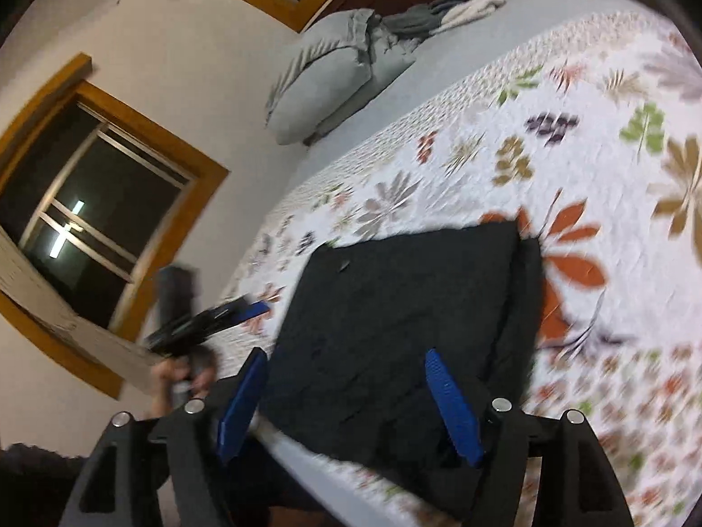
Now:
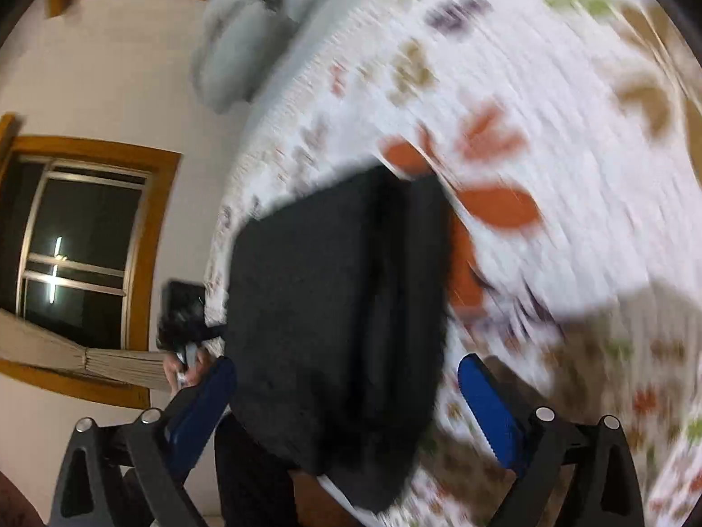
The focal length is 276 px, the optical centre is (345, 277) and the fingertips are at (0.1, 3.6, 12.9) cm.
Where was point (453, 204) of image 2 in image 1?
[544, 266]
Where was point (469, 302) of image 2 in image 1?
[552, 335]
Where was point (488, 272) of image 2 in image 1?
[568, 315]
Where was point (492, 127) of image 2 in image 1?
[575, 216]
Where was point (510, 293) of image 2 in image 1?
[585, 330]
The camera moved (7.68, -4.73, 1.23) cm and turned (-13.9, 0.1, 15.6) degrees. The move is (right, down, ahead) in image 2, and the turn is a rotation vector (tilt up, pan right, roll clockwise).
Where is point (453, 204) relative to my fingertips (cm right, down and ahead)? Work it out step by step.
Match in image 1: (544, 266)
Lens distortion: too large to triangulate
Depth ≈ 14.8 cm
Right of the camera ≈ 6.3 cm
Down from the camera ≈ -4.3 cm
From the fingertips = (right, down, depth) - fingertips = (6.3, -4.3, 14.8) - (0.1, 3.6, 12.9) = (6.2, -7.9, 1.9) cm
Between the fingers? no
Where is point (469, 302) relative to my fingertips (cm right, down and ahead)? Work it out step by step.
Match in image 1: (552, 335)
Lens distortion: large, but it has little effect on this depth
Corrected for the turn = (552, 335) rotated by (13.9, -0.1, -15.6) degrees = (551, 210)
Shift in y = 210 - 302 = -92 px
Pixels from centre = 210 - 277 = -67 px
Depth = (focal length * move down - pixels from centre * move ahead) / shift = (276 * (-4.73) - (-67) * 1.23) / (-92) = (-1305.48 - (-82.41)) / (-92) = -1223.07 / (-92) = 13.3 cm
Right of the camera ≈ 6.5 cm
Down from the camera ≈ 1.3 cm
From the fingertips = (right, down, depth) - fingertips = (6.5, 1.3, 13.3) - (0.1, 3.6, 12.9) = (6.4, -2.3, 0.4) cm
Between the fingers? no
